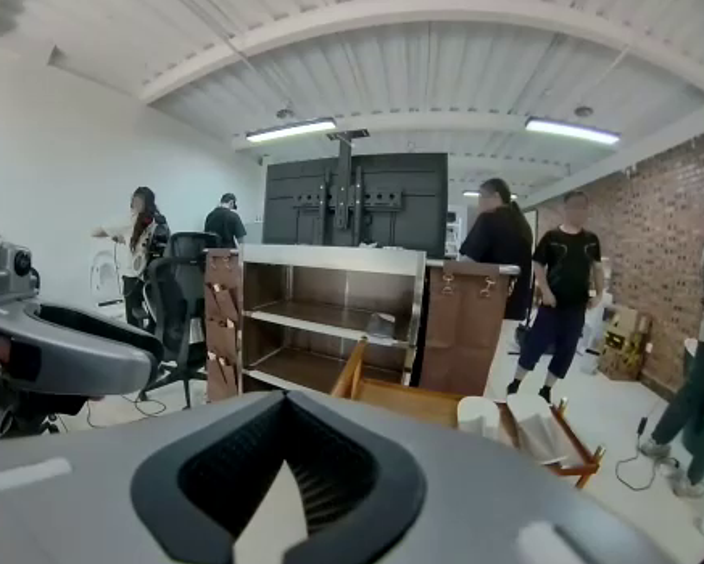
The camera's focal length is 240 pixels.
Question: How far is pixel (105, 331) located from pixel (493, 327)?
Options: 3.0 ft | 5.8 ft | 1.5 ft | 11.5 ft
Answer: 3.0 ft

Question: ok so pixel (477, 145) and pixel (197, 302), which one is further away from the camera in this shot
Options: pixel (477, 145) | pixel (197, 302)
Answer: pixel (477, 145)

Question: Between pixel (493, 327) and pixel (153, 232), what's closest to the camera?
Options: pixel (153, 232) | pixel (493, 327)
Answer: pixel (493, 327)

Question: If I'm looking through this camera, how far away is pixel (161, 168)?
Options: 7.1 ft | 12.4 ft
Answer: 7.1 ft

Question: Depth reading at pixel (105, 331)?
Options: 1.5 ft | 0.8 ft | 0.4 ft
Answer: 0.4 ft

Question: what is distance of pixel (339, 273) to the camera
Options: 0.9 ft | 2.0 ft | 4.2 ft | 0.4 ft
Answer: 4.2 ft

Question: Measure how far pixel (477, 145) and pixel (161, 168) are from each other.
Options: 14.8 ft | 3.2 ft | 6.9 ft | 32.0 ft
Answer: 14.8 ft

